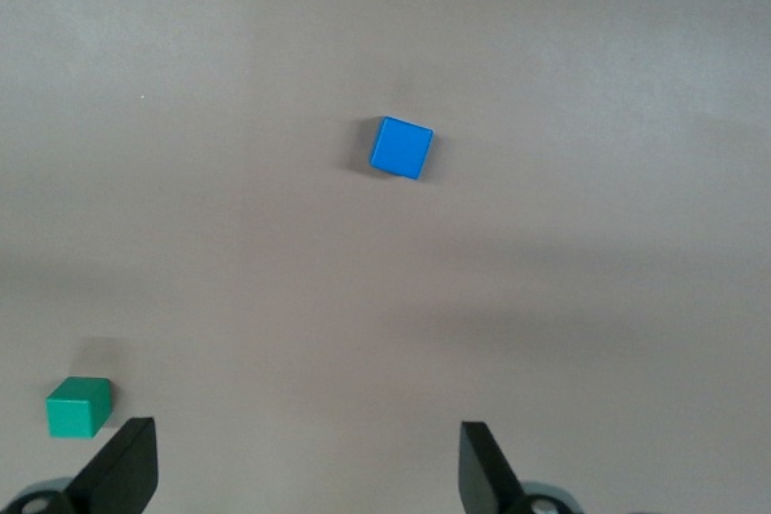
How far above or below the gripper's pointing line does the blue block near (402,144) sit in the in-hand camera, in mm? Return JSON. Use signs: + is down. Answer: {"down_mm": -118}
How far is the blue block near (402,144) from where the picture was taken, in mm? Return JSON. Answer: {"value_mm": 497}
Find the left/right offset of the blue block near (402,144) relative to the tips of the gripper. Measure in mm. Return JSON. Count right as positive. Answer: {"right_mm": 67}
